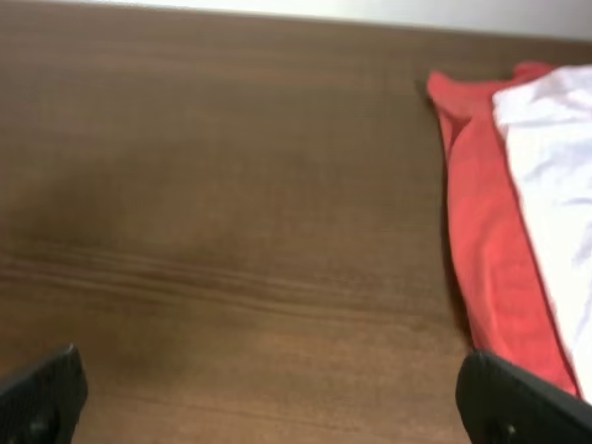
> What 3D move, in the hand's own frame, puts the fingertips on the white cloth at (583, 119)?
That's 30.2 centimeters to the right, 0.1 centimeters up and 32.3 centimeters forward.
